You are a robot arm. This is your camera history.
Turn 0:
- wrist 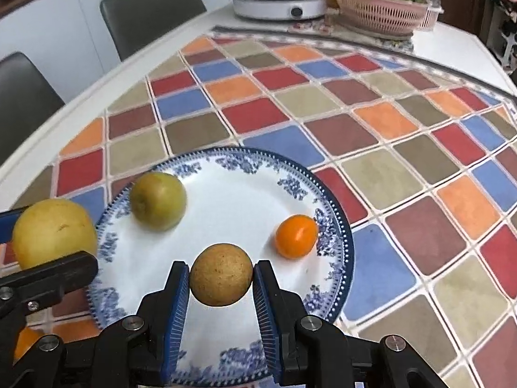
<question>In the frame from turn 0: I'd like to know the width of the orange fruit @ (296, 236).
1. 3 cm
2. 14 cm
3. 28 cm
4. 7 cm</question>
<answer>1</answer>
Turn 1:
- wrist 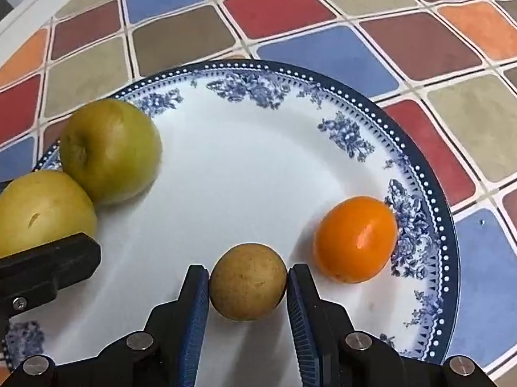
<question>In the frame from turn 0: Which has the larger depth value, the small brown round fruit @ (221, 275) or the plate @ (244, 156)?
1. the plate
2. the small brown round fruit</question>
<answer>1</answer>
